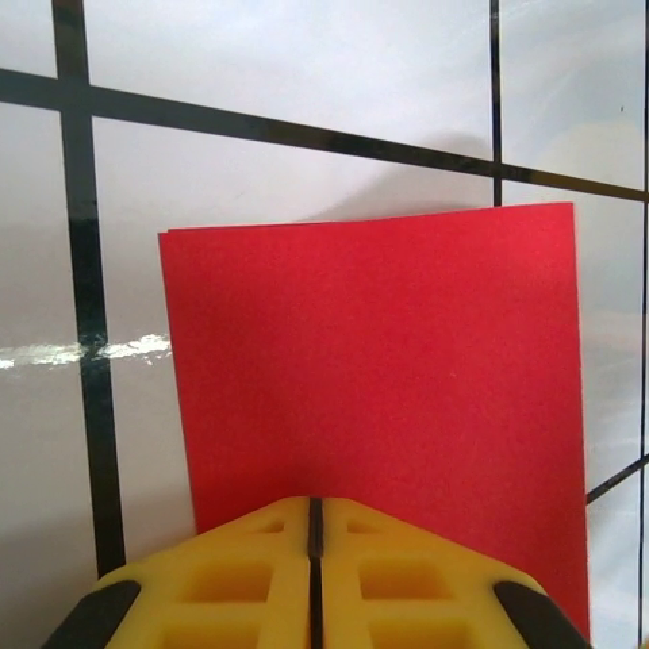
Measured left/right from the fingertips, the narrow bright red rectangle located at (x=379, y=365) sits 1.2 centimetres to the right.
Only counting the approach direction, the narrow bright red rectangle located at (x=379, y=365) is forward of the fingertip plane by 2.1 centimetres.
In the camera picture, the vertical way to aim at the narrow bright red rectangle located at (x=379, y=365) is up.
